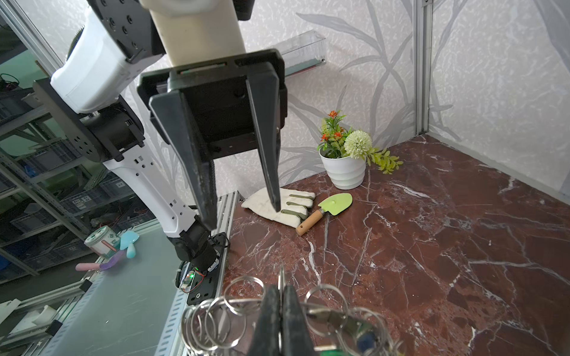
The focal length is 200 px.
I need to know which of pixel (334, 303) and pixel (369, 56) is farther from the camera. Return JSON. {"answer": "pixel (369, 56)"}
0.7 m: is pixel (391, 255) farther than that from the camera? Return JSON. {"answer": false}
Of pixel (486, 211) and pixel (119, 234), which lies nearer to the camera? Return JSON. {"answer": "pixel (486, 211)"}
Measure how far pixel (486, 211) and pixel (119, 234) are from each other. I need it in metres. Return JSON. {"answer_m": 1.226}
